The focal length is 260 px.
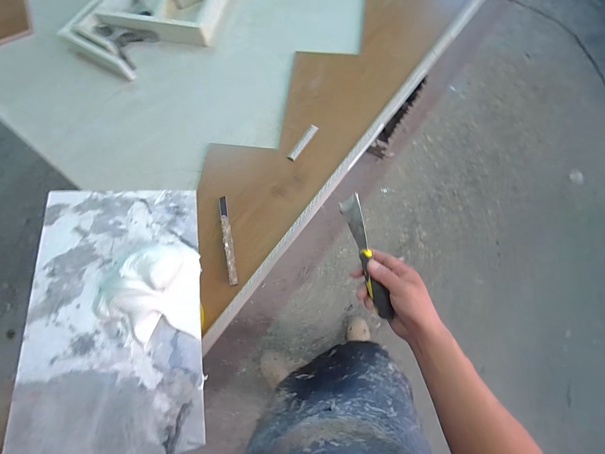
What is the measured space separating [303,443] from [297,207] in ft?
1.287

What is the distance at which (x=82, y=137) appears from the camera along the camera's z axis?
616 mm

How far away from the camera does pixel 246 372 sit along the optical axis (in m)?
1.296

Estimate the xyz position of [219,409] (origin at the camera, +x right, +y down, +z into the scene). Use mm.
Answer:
(-399, 882, 1236)

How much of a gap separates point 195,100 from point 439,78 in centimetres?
170.9

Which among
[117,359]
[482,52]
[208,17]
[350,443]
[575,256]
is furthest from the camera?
[482,52]

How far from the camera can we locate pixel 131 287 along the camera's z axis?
0.257 meters

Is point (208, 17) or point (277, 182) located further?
point (208, 17)

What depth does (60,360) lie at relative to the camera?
9.38 inches

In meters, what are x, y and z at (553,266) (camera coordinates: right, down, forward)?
(1.353, 0.211, 1.382)

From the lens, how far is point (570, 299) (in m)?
1.334

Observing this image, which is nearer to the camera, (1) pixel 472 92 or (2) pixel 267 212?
(2) pixel 267 212

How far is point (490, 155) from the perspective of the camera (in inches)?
61.49

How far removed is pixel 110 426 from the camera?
0.232 metres

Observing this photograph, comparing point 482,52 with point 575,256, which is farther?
point 482,52

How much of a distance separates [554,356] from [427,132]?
1.359 metres

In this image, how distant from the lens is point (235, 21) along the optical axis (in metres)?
0.682

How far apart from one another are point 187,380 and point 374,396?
43.3cm

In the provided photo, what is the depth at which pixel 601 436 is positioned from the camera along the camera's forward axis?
3.884ft

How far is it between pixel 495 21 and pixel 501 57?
0.897 ft

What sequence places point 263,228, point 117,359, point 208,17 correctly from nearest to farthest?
point 117,359, point 263,228, point 208,17

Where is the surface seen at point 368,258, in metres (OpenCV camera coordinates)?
(0.103, 0.049, 0.399)

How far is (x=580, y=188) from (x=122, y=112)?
2.214 m
